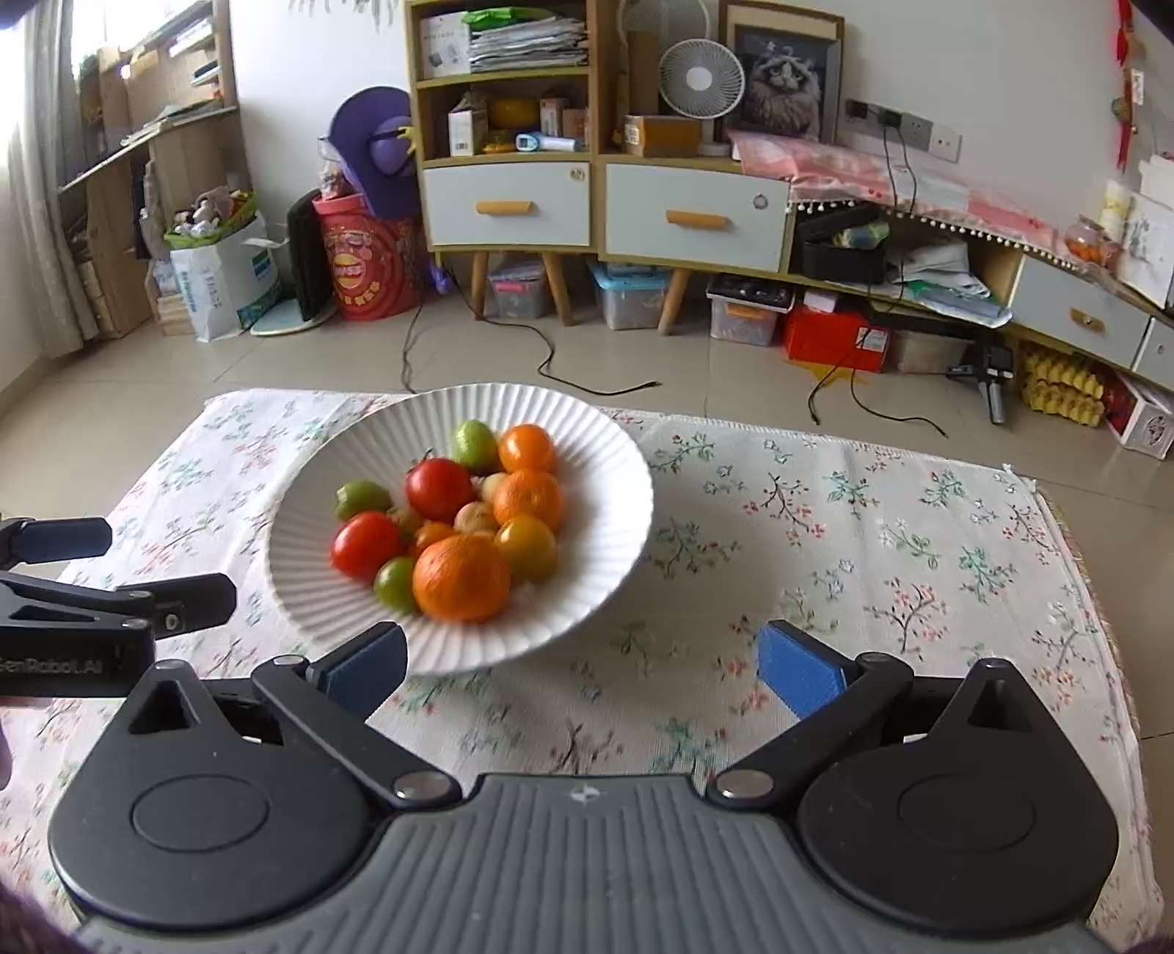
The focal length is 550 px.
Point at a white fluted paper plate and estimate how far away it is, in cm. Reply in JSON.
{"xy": [605, 478], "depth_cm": 30.1}
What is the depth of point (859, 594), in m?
0.28
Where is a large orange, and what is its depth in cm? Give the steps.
Position in the image: (523, 448)
Edges: (498, 449), (554, 448)
Span in the image = sqrt((554 - 498)^2 + (449 - 448)^2) = 56 px
Real span ≈ 3.3 cm
Distance = focal length * real span / span in the image = 550 * 3.3 / 56 = 32.4 cm
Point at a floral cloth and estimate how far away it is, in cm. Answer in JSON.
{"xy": [939, 564], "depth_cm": 29.1}
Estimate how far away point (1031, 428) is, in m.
0.96
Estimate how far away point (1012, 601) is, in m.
0.26
